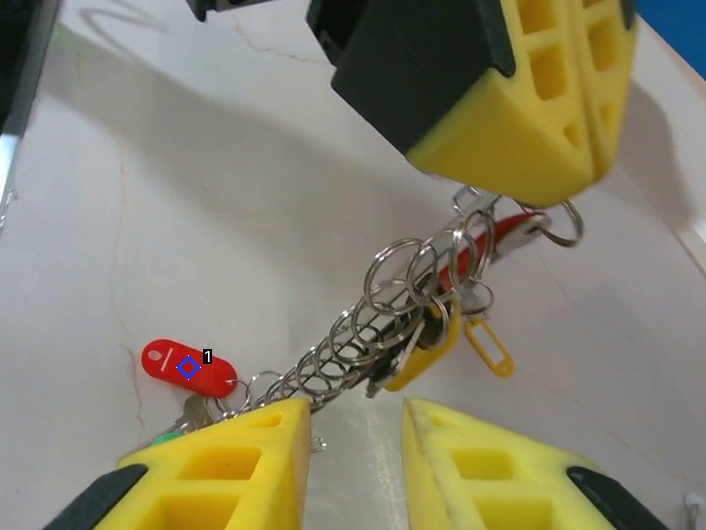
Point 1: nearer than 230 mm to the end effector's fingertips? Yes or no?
yes
